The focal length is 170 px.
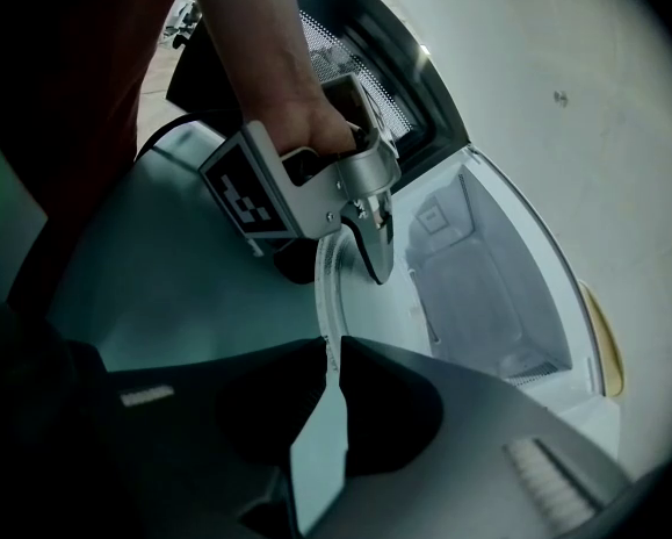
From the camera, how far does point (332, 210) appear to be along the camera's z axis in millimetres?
99

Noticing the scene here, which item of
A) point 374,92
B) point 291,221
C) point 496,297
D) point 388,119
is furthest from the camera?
point 496,297

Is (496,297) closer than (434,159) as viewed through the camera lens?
No

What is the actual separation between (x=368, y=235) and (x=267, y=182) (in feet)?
0.289

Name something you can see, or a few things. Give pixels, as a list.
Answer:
- glass turntable plate (330, 290)

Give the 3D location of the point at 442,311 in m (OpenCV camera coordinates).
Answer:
(0.275, 0.113, 0.412)

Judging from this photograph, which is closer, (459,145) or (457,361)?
(459,145)

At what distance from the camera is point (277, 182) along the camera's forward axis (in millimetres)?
75

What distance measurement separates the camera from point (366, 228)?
133 mm

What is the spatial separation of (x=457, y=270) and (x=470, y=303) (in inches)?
3.55

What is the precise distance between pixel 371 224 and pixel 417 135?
169 mm

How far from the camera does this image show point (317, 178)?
0.287 ft

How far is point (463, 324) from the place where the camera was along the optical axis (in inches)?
14.56

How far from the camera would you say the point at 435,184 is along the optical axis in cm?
22.6

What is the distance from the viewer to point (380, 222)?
13.8cm

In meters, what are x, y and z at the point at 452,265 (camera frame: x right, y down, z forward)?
(0.303, -0.006, 0.411)

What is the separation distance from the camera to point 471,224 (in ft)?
1.101

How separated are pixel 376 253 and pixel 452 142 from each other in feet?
0.648
